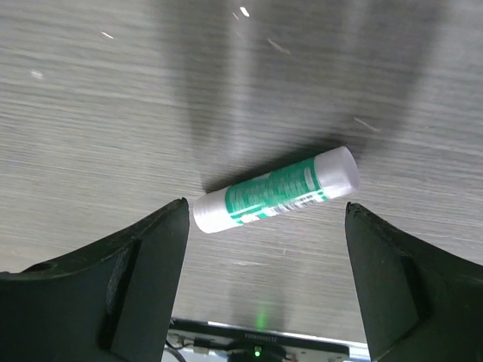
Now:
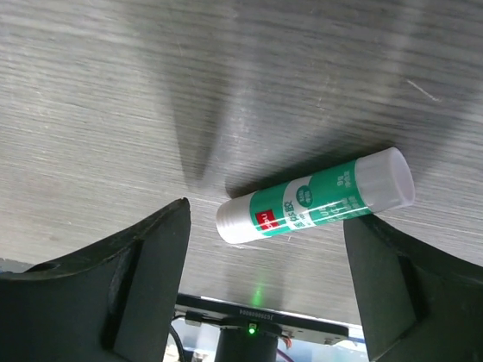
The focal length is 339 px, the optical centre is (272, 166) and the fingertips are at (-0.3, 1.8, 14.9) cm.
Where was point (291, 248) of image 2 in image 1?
[287, 261]
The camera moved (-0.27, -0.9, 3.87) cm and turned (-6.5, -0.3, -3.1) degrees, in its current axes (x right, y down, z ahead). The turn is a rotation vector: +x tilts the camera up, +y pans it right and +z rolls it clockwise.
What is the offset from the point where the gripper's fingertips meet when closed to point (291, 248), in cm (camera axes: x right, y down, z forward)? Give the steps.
Same point in image 1: (287, 261)
Lens distortion: small
Corrected for the turn = (287, 261) rotated by (6.5, 0.3, 3.1) degrees = (284, 221)
Parallax in y = 221 − 248 = -27 px
Pixels from centre = 221 − 166 = 55 px
Depth = (focal length × move down − pixels from centre × move ahead) ÷ parallax = (339 × (-0.9) − 55 × 3.87) ÷ (-27) = (-305.1 − 212.85) ÷ (-27) = -517.95 ÷ (-27) = 19.2 cm
Right of the camera = (x − centre x) × depth ÷ focal length = (291 − 272) × 19.2 ÷ 339 = 1.1 cm
Down from the camera = (y − centre y) × depth ÷ focal length = (248 − 166) × 19.2 ÷ 339 = 4.6 cm
From the fingertips = (right, down, depth) − fingertips = (1.1, 4.6, 19.2) − (-0.3, 1.8, 14.9) = (1.4, 2.8, 4.3) cm
Would the fingertips close on that exact spot? no
